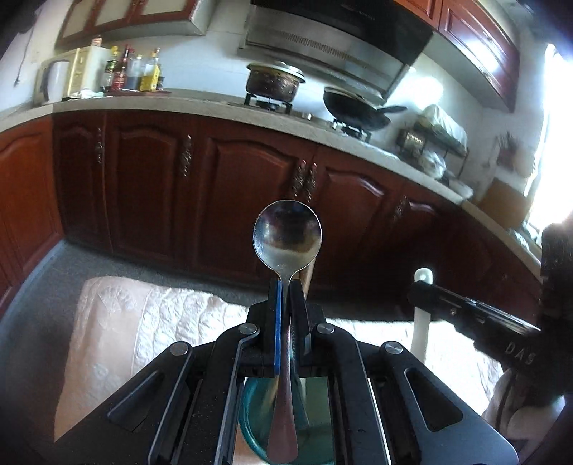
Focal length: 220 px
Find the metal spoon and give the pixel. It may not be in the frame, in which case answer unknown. 286,235
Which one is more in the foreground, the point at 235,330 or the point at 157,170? The point at 235,330, I think.
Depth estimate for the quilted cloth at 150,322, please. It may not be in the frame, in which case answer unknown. The camera is 0.223 meters from the quilted cloth at 150,322.
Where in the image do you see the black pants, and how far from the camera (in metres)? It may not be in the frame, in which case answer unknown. unknown
